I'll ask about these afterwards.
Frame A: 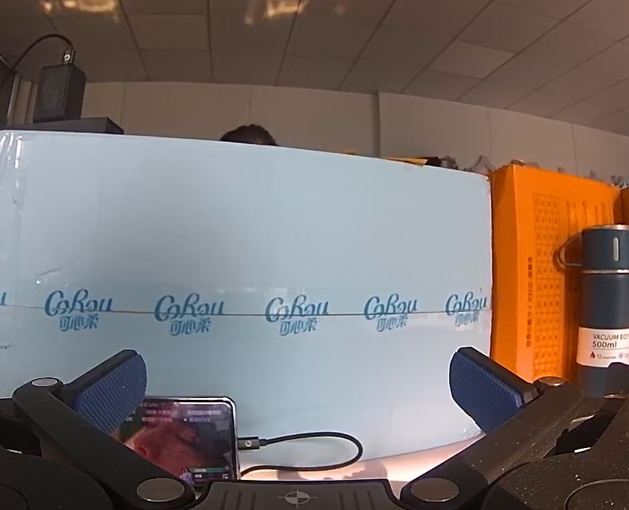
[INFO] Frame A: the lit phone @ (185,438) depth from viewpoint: 31.4cm.
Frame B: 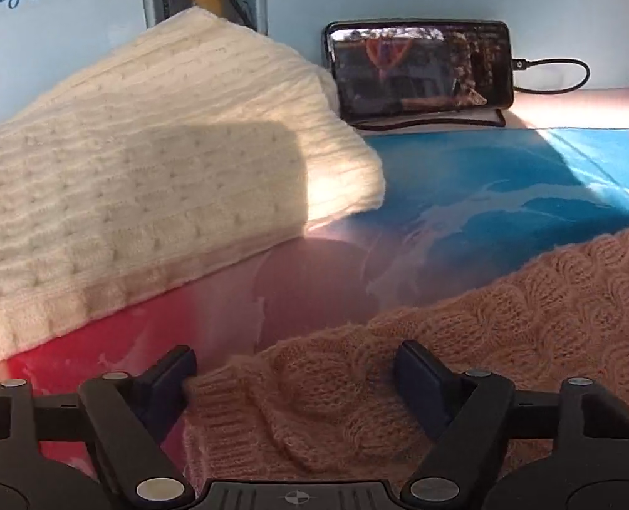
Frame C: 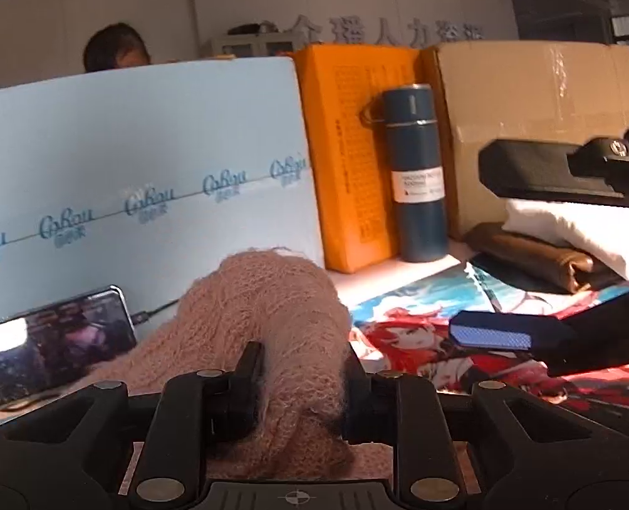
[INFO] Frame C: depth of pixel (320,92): 52.3cm.
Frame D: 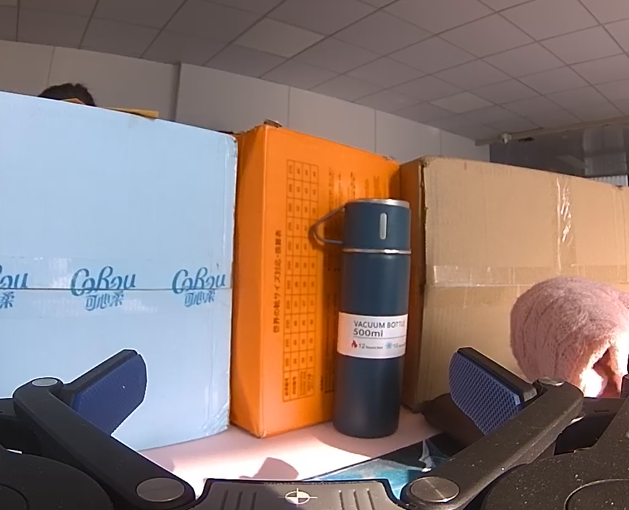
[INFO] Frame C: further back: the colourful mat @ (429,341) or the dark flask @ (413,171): The dark flask.
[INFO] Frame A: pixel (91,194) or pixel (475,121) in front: Pixel (91,194).
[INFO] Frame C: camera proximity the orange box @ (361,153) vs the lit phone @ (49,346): The lit phone.
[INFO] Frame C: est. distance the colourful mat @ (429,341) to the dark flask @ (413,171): 24.9cm.
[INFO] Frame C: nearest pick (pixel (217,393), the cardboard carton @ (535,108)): Pixel (217,393).
